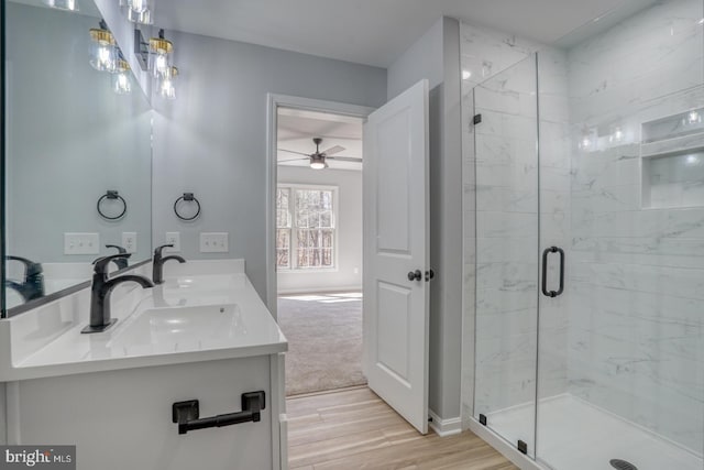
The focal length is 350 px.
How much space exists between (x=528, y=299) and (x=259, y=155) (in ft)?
6.74

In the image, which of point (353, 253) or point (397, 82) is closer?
point (397, 82)

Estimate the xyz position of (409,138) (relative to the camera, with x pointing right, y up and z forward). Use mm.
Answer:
(359, 603, 2152)

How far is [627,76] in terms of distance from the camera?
2.19m

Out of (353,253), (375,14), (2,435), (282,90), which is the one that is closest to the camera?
(2,435)

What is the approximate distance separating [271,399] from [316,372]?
2152mm

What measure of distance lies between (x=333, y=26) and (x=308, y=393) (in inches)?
99.0

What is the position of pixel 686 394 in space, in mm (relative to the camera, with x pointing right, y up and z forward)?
(1864, -888, 1925)

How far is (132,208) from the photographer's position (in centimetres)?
174

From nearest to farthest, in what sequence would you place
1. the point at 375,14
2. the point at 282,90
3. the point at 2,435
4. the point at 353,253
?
1. the point at 2,435
2. the point at 375,14
3. the point at 282,90
4. the point at 353,253

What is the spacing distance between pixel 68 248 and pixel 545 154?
2.66 meters

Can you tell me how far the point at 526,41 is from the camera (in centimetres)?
237

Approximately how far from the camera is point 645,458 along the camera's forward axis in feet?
6.05

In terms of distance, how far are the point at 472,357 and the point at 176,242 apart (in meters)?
2.00

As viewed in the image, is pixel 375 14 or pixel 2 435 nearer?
pixel 2 435

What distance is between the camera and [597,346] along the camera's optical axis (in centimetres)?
238

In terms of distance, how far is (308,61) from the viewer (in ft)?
8.21

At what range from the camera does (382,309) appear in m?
2.49

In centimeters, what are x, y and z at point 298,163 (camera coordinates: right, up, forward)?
(-99, 132, 639)

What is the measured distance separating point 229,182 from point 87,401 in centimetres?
173

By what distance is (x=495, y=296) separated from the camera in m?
2.25

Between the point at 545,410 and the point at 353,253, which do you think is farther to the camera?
the point at 353,253

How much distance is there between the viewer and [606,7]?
6.61 ft
